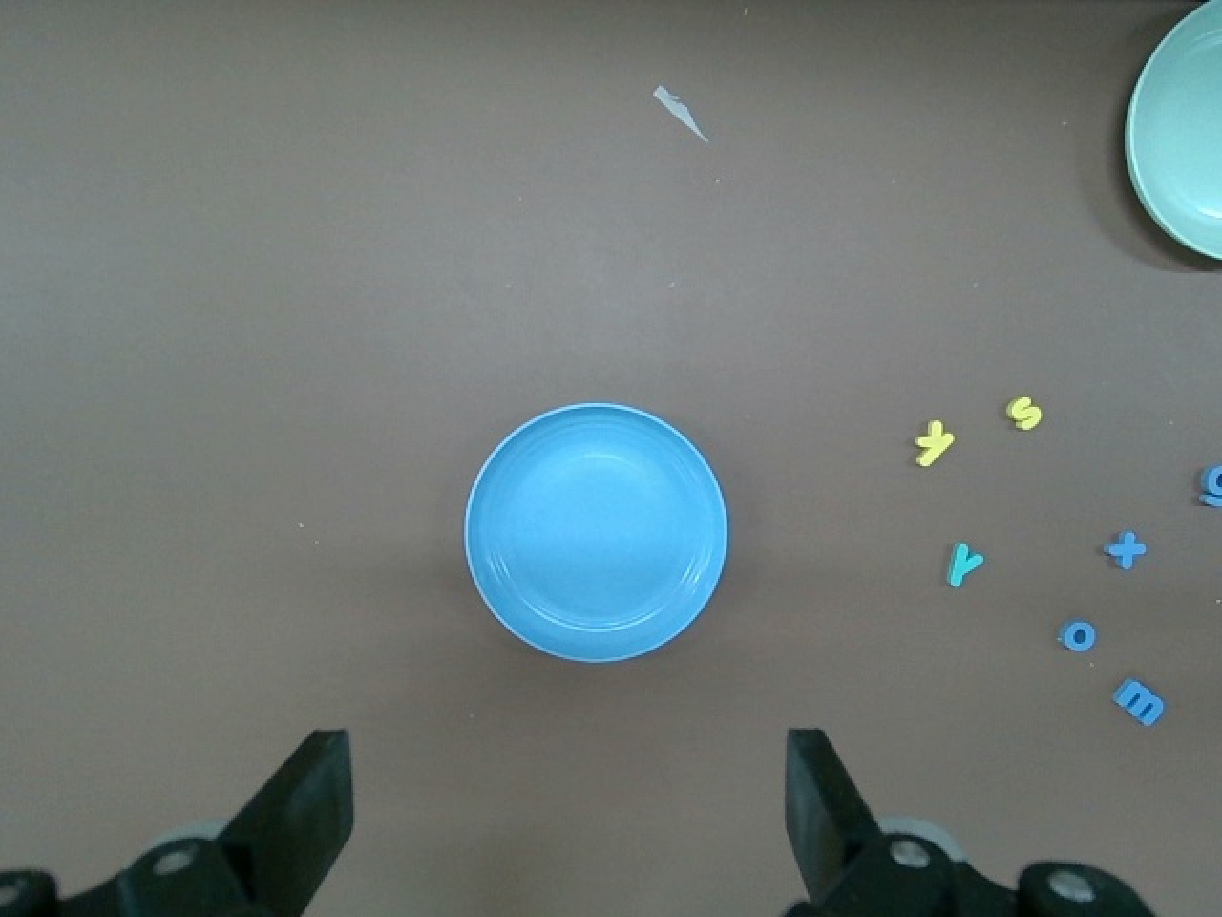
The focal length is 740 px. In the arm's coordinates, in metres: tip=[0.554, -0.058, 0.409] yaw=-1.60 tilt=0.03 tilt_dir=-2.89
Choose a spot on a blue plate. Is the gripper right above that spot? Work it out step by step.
Blue plate: pixel (596, 507)
Going straight down, the gripper lands at: (599, 485)
Error right in the picture ≈ -0.003 m
Error up in the picture ≈ -0.017 m
Picture right, in the arm's axes = (cos(yaw), sin(yaw)) = (cos(-1.60), sin(-1.60)) = (-0.029, -1.000)
Picture up, in the arm's axes = (-sin(yaw), cos(yaw)) = (1.000, -0.029)
Move = error right × picture right + error up × picture up = -0.003 × (-0.029, -1.000) + (-0.017) × (1.000, -0.029) = (-0.017, 0.003) m
New position = tip + move = (0.554, -0.058) + (-0.017, 0.003) = (0.537, -0.055) m
Length of the move = √((-0.017)² + 0.003²) = 0.017 m
Lined up (within 0.02 m)? 0.017 < 0.02, so yes
